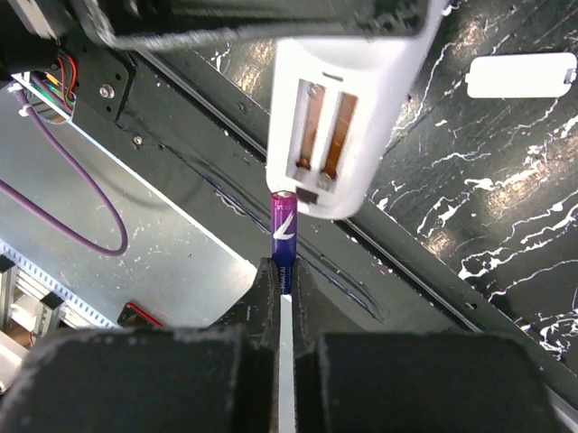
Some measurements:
**I'd like the real length of the purple battery at <284, 200>, please.**
Approximately 1.6 inches.

**What is the depth value of the purple battery at <284, 200>?**
5.0 inches.

